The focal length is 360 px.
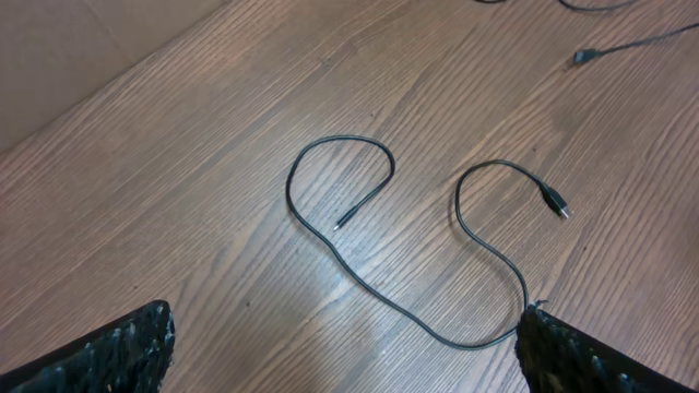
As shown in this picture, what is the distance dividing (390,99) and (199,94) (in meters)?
0.242

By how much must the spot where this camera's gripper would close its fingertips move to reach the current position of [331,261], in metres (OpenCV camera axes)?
(-0.021, 0.039, 0.306)

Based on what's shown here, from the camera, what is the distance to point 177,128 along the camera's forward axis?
1.409ft

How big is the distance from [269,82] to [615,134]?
465 millimetres

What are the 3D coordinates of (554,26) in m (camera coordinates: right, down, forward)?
(0.297, -0.249, 0.513)

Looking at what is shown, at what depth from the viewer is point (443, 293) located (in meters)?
0.401

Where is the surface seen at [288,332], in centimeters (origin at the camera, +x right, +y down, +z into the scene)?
(-6.6, 14.4, 37.7)

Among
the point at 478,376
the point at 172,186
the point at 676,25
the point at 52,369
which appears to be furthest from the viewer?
the point at 676,25

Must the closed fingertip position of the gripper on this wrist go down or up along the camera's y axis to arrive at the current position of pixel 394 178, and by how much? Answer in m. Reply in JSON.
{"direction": "up", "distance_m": 0.056}

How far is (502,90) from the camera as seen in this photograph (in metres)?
0.478

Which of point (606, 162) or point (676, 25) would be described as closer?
point (606, 162)

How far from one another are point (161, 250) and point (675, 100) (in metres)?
0.702

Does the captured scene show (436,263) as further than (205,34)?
No

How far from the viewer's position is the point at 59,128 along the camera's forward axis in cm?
41.9

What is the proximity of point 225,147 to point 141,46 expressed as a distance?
0.169m

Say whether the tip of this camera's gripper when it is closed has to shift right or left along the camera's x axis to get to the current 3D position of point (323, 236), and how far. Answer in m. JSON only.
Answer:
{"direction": "left", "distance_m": 0.030}

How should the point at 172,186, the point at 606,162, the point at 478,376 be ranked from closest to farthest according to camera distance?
the point at 478,376
the point at 172,186
the point at 606,162

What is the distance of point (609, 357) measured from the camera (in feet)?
0.217

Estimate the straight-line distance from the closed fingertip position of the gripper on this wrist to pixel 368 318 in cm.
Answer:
30.9

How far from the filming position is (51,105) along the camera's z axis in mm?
408

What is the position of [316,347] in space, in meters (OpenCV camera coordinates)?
(-0.037, 0.160, 0.376)

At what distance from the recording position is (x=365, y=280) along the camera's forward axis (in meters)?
0.398

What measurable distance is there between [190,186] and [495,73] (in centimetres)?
42.1

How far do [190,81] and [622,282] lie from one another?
0.584m

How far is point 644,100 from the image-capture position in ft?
1.611

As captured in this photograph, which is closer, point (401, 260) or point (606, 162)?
point (401, 260)

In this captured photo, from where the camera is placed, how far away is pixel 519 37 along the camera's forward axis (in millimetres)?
503
